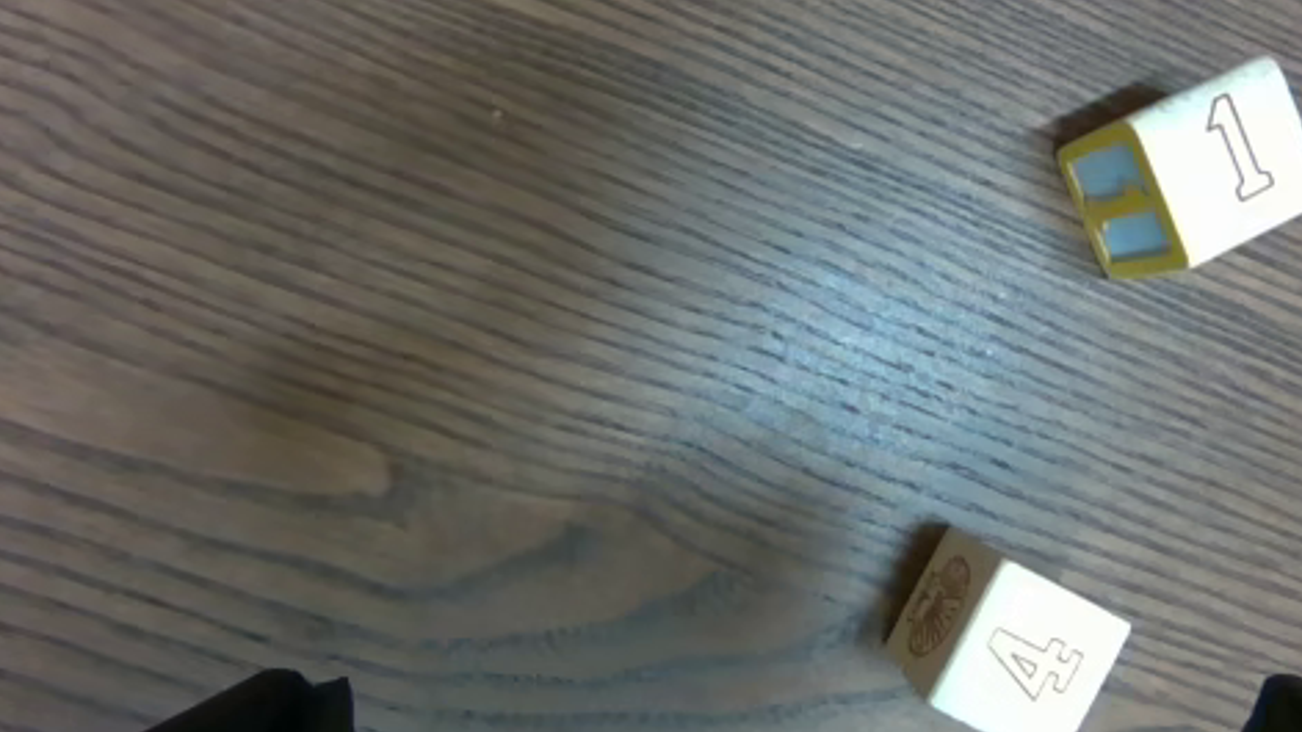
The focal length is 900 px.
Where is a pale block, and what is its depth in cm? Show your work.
Pixel: (1007, 644)
Opposite edges: (909, 598), (1094, 699)
Apparent size = √((1094 - 909)² + (699 - 598)²) = 211 px
Real size ≈ 3.9 cm
Distance = focal length × real size / apparent size = 900 × 3.9 / 211 = 16.6 cm
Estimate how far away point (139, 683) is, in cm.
17.0
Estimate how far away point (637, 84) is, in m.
0.176
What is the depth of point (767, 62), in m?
0.179
